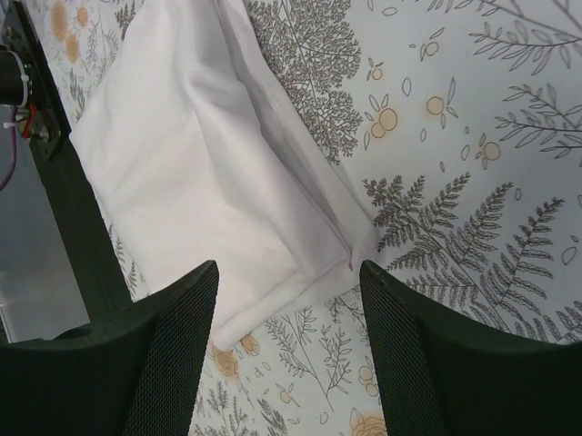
- the surface at (531, 92) range from camera: 147 millimeters.
- excess range of the surface at (217, 349) relative to the surface at (338, 303): 82 millimeters.
- camera-to-surface at (411, 241) distance: 188 millimeters.
- depth at the surface at (10, 247): 620 millimeters.
- the surface at (306, 138) z-depth: 217 millimeters.
- sensor-to-surface at (564, 209) distance: 146 millimeters.
- 3D dist the surface at (217, 349) to the surface at (564, 209): 262 millimeters.
